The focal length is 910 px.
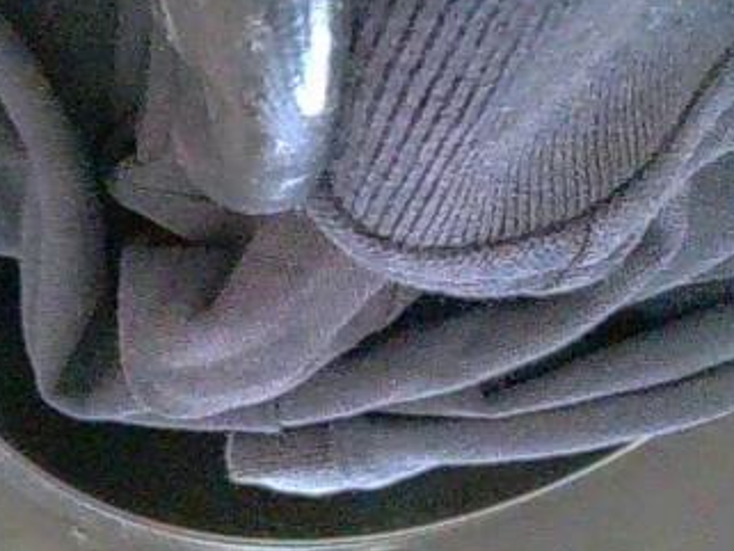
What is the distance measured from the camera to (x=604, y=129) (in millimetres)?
80

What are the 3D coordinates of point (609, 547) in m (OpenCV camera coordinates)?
(0.090, 0.101, 0.346)

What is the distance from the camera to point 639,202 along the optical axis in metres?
0.084

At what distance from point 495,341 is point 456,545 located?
0.695 ft

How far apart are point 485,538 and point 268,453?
0.568ft

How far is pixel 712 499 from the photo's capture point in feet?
1.163

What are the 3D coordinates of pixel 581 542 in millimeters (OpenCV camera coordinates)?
(79, 99, 344)

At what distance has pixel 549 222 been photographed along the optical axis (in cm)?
8.1

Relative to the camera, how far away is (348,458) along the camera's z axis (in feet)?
0.630

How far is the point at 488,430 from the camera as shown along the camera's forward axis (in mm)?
193

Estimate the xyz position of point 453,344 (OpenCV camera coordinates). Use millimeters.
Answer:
(14, 11, 147)

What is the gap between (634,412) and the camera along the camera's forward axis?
19.0 cm

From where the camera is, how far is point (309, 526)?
29.2 centimetres

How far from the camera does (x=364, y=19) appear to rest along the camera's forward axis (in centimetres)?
6.5

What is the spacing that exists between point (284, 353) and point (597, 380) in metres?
0.081
